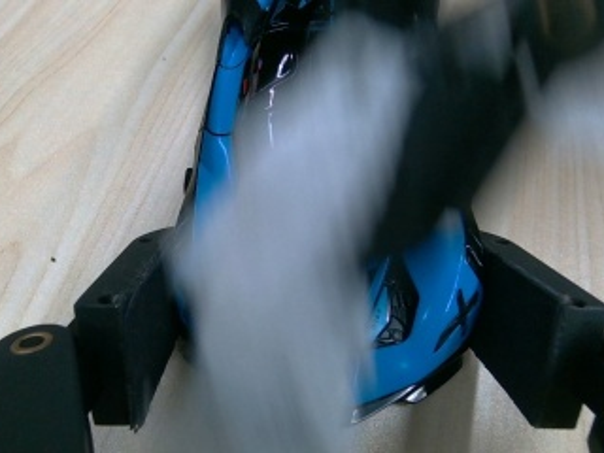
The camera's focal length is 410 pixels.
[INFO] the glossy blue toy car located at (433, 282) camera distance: 0.075 meters
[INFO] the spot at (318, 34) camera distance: 0.090 meters
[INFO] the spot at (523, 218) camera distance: 0.120 meters
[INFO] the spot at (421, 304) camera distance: 0.074 meters
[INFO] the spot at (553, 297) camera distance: 0.065 meters
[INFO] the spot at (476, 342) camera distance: 0.084 meters
